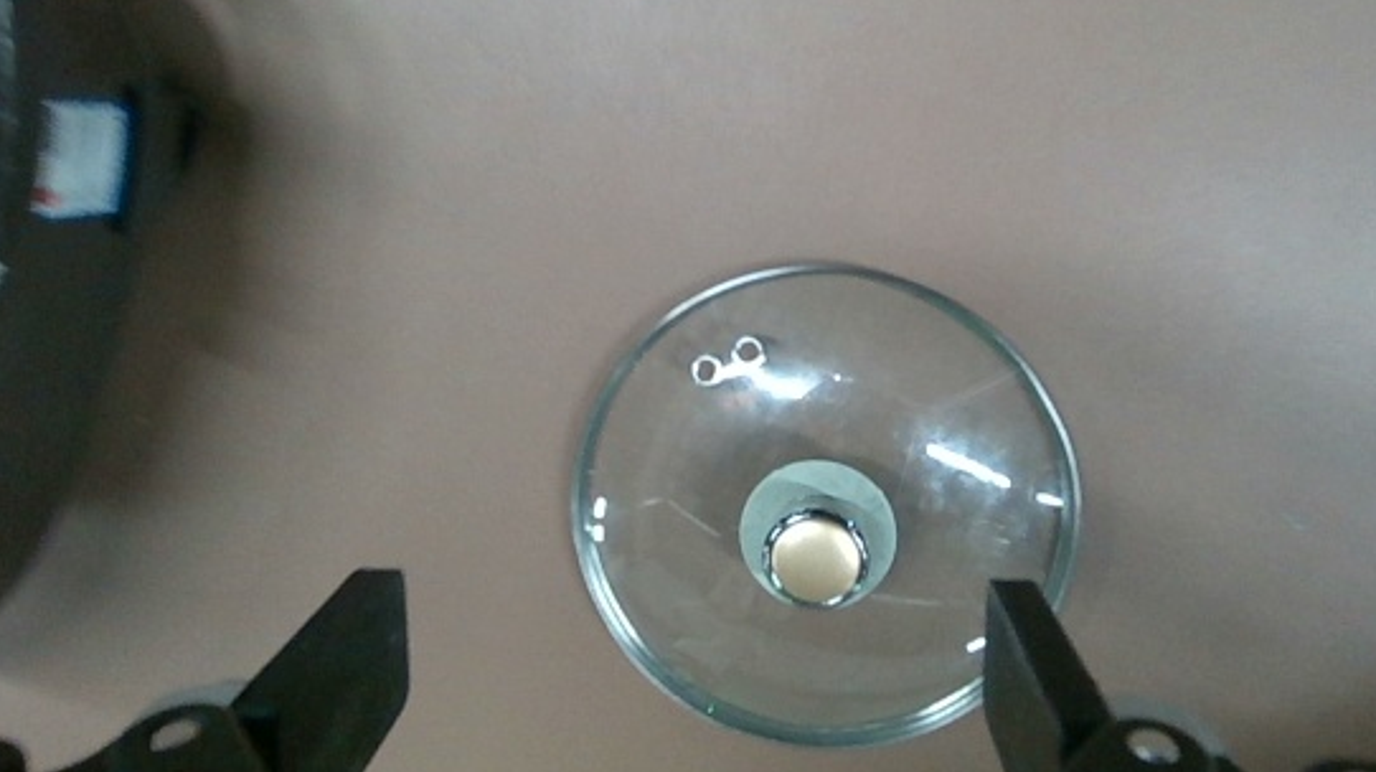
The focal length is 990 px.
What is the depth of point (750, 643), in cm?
49.0
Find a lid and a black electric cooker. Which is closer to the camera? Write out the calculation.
Lid: pixel (701, 532), depth ≈ 48.4 cm
Black electric cooker: pixel (19, 275), depth ≈ 35.7 cm
Depths: 35.7 < 48.4
Answer: black electric cooker
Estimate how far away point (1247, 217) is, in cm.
44.8
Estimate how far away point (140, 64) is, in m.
0.416
